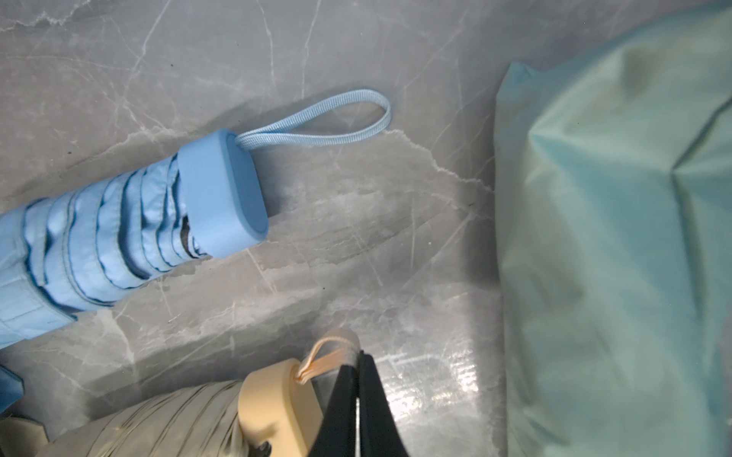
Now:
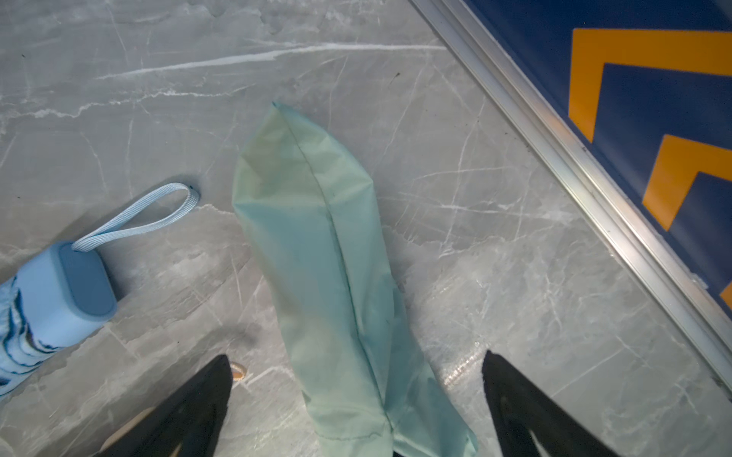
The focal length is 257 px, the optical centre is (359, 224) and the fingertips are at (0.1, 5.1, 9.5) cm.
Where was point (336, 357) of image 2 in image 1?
[664, 410]
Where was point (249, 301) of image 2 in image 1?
[423, 267]
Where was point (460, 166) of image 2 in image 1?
out of view
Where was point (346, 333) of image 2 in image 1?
[693, 375]
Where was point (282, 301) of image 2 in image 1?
[551, 287]
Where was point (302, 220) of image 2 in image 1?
[630, 185]
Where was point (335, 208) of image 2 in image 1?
[693, 181]
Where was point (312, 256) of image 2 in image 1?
[647, 246]
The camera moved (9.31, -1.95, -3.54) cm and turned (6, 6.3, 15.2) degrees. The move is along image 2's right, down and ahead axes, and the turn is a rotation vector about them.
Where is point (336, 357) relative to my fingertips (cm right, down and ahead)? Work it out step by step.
In image 1: (664, 410)
Lens distortion: small
With the camera's turn undone = (664, 410) rotated by (-6, -6.3, -15.2) degrees = (656, 346)
Parallax in x = 656 - 336 = 320 px
Pixels from centre = 656 - 359 = 297 px
Depth = (focal length * move right - pixels from centre * move ahead) / parallax = (257 * 9.31 - 297 * (-3.54)) / 320 = (2392.67 - (-1051.38)) / 320 = 3444.05 / 320 = 10.8 cm
Right of the camera ~ -1.0 cm
Down from the camera ~ 5.2 cm
From the fingertips = (right, down, depth) - fingertips = (-1.0, 5.2, 10.8) - (0.1, 5.1, 9.5) = (-1.1, 0.1, 1.3) cm
If I closed now, would that point be between the fingertips? maybe
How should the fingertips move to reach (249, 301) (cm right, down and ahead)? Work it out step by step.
In image 1: (423, 267)
Lens distortion: small
With the camera's turn undone = (423, 267) rotated by (-6, -6.3, -15.2) degrees = (407, 279)
Parallax in x = 407 - 249 = 158 px
Pixels from centre = 407 - 359 = 48 px
Depth = (focal length * move right - pixels from centre * move ahead) / parallax = (257 * 9.31 - 48 * (-3.54)) / 158 = (2392.67 - (-169.92)) / 158 = 2562.59 / 158 = 16.2 cm
Right of the camera ~ -6.9 cm
Down from the camera ~ 4.5 cm
From the fingertips = (right, down, depth) - fingertips = (-6.9, 4.5, 16.2) - (0.1, 5.1, 9.5) = (-7.0, -0.6, 6.7) cm
If I closed now, would that point be between the fingertips? no
